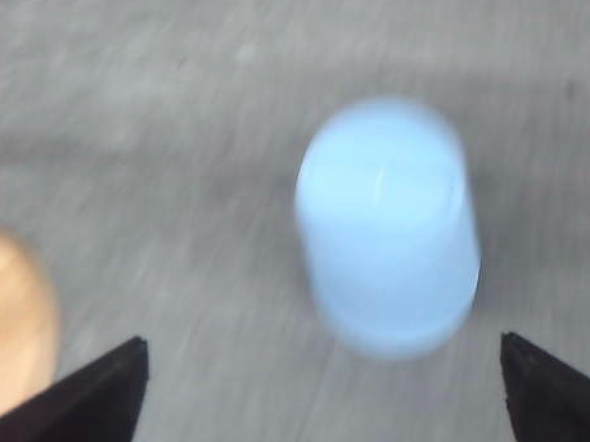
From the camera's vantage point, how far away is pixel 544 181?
291 mm

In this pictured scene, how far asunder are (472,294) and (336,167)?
11.8cm

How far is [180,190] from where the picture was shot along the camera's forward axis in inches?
13.00

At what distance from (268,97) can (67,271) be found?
148 millimetres

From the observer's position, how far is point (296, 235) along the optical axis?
309mm

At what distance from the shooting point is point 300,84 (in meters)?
0.34

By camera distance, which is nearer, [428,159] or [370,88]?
[428,159]

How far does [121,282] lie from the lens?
1.048 feet

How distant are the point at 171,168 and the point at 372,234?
17.8 cm

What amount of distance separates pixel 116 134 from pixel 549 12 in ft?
0.85

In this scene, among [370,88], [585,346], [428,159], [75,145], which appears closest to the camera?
[428,159]

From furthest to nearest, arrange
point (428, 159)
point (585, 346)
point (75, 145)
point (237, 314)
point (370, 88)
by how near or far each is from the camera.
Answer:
point (75, 145) → point (370, 88) → point (237, 314) → point (585, 346) → point (428, 159)

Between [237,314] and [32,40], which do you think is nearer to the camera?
[237,314]

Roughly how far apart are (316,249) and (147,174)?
165 mm

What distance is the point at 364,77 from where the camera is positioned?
330mm

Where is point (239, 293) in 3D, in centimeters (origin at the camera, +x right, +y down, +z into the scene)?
(-2.9, 3.8, 30.5)

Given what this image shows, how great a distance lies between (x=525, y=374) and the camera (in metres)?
0.11

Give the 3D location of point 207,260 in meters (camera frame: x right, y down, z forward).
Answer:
(-0.047, 0.021, 0.314)

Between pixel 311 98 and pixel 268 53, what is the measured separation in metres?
0.04

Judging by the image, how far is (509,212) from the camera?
290 millimetres

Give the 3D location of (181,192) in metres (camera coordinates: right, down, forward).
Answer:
(-0.063, -0.016, 0.330)

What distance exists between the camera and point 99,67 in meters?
0.37

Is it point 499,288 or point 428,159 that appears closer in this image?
point 428,159
